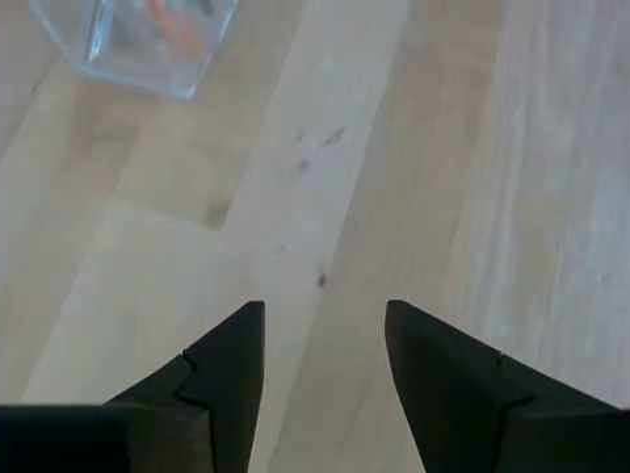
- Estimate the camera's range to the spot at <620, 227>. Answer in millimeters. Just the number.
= 199
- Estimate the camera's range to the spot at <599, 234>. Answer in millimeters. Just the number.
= 196
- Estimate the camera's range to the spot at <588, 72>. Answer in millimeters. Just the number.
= 216
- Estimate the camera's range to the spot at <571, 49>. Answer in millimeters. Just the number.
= 218
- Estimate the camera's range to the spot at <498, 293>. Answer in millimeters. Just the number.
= 182
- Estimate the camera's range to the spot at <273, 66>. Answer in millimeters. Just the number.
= 190
